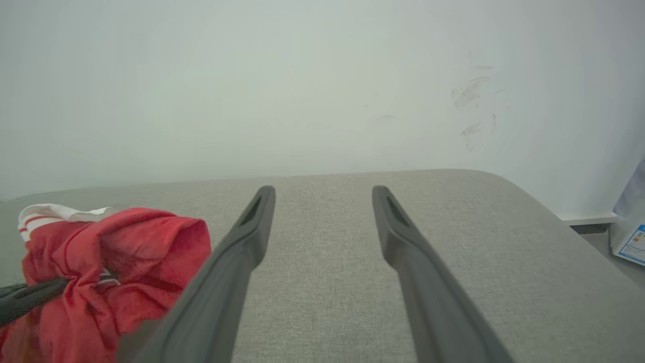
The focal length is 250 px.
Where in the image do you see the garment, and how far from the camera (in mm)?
(116, 262), 188 mm

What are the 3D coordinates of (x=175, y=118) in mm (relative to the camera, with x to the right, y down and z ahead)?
(-361, -150, 605)

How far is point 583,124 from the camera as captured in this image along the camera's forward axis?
1.880 feet

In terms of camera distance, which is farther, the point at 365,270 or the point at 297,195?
the point at 297,195

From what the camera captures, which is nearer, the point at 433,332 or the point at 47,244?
the point at 433,332

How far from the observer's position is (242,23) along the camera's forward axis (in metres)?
0.506

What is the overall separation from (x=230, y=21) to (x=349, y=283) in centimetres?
54.9

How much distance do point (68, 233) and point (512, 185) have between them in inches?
23.43

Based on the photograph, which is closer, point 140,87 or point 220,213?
point 220,213

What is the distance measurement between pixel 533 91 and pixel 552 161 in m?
0.213

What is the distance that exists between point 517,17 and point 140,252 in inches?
28.54

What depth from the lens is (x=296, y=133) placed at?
2.012 ft

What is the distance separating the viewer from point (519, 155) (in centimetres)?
61.9

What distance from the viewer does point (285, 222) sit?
346 mm

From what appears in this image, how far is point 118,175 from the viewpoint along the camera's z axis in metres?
0.690

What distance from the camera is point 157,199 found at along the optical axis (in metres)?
0.436

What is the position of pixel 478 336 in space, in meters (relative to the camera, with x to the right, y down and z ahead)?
(0.035, 0.036, 0.054)

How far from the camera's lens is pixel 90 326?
16.3 cm
